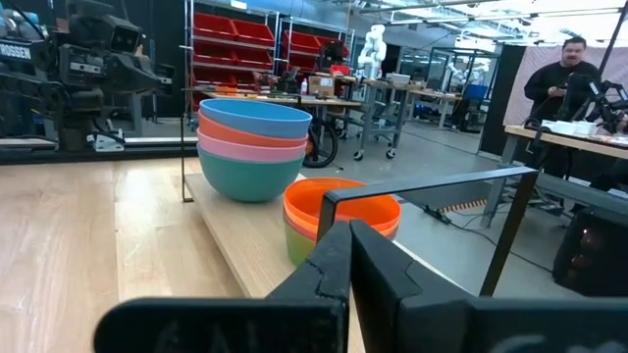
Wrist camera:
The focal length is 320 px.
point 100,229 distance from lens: 0.42 m
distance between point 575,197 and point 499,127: 2.81 m
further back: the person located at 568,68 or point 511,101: Point 511,101
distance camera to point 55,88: 0.56 m
